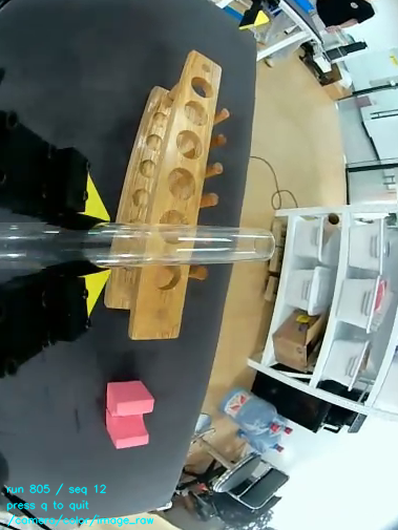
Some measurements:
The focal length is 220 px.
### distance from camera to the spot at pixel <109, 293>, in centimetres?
18.9 centimetres

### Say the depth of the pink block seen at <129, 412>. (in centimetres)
18.4 centimetres

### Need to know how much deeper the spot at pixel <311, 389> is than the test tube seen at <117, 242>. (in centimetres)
100.2 centimetres

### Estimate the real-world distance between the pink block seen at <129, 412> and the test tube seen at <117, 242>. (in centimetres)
18.9 centimetres

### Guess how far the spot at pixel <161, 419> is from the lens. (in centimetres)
25.4 centimetres

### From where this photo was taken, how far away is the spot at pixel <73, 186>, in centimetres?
6.8 centimetres

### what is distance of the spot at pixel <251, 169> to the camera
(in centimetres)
141.3 centimetres

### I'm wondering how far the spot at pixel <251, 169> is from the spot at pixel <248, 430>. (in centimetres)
180.2 centimetres

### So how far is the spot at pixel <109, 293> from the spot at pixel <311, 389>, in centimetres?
142.5 centimetres

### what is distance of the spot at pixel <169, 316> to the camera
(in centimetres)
14.4 centimetres

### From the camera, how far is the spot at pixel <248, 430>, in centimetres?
118.4 centimetres

